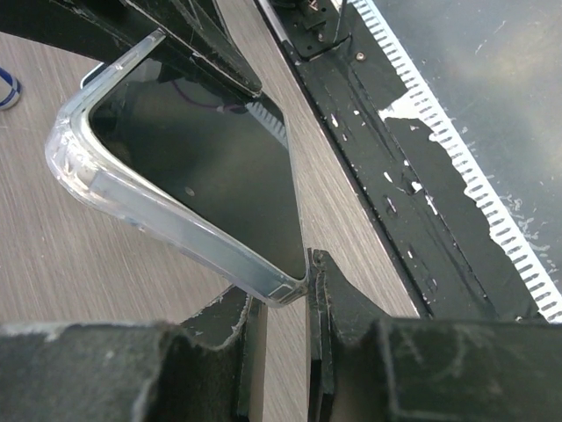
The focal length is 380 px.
**Question:** How much distance separates the camera from pixel x=211, y=319?
**Answer:** 8.2 centimeters

**Question:** Distance from camera to pixel x=534, y=254: does it exceed 52 centimeters? (Y/N)
**Answer:** N

**Question:** Which is nearer to the camera, would you say: pixel x=206, y=85 or pixel x=47, y=209?
**Answer:** pixel x=206, y=85

**Question:** Work out how far pixel x=90, y=62 is from the camera's viewpoint.
**Answer:** 53.1 centimeters

**Question:** How much is the distance from pixel x=206, y=85 to pixel x=211, y=319?
**Answer:** 11.3 centimeters

